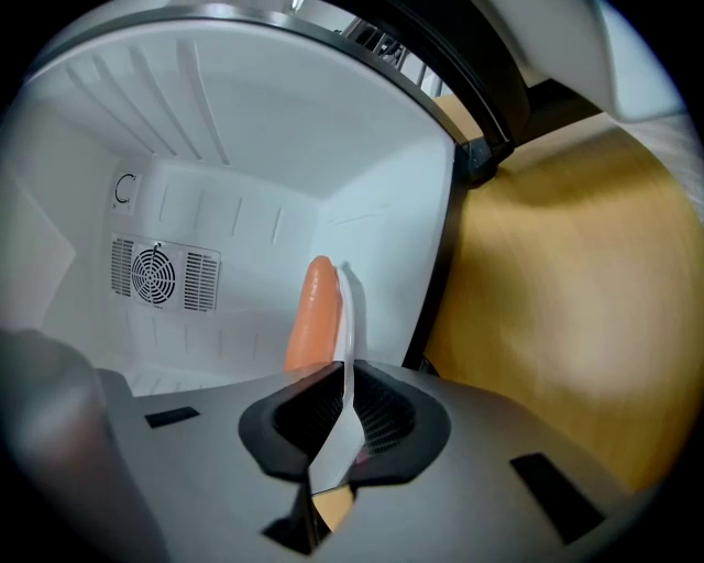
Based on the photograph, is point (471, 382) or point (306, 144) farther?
point (306, 144)

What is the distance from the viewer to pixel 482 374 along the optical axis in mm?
93

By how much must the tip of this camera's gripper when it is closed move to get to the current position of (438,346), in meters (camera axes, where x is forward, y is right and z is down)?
(0.021, 0.082, 0.005)

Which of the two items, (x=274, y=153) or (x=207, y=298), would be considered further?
(x=207, y=298)

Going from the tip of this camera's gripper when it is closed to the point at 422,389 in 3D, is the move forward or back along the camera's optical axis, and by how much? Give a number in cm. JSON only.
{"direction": "back", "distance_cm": 3.8}

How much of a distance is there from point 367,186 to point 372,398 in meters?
0.178

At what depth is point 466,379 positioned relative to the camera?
100 mm

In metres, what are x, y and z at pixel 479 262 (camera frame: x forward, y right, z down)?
(0.111, 0.100, -0.013)

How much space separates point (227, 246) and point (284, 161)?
146 mm

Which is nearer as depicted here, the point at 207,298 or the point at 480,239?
the point at 480,239

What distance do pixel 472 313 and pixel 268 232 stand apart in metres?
0.269

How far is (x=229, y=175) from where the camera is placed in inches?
7.24

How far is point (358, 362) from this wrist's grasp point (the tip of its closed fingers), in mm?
13

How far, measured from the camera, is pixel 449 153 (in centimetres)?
8.9

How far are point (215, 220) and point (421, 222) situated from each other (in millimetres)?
263

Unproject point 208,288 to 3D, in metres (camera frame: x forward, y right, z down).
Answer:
(0.205, -0.214, 0.014)

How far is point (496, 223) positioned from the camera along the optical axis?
0.331 feet

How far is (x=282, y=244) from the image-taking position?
0.806 feet

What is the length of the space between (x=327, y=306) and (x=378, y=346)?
0.049 m

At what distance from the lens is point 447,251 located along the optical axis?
123mm

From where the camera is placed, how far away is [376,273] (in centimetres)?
13.0

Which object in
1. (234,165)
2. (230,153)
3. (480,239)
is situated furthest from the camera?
(234,165)

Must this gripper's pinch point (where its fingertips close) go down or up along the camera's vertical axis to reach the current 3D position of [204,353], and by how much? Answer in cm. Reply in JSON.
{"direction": "down", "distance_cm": 7.2}

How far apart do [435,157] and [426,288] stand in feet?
0.299

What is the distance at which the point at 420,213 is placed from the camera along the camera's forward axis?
0.102 m

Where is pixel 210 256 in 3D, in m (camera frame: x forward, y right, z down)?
(0.199, -0.205, -0.033)

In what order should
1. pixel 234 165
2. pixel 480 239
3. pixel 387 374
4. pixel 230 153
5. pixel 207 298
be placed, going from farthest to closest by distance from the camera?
1. pixel 207 298
2. pixel 234 165
3. pixel 230 153
4. pixel 480 239
5. pixel 387 374
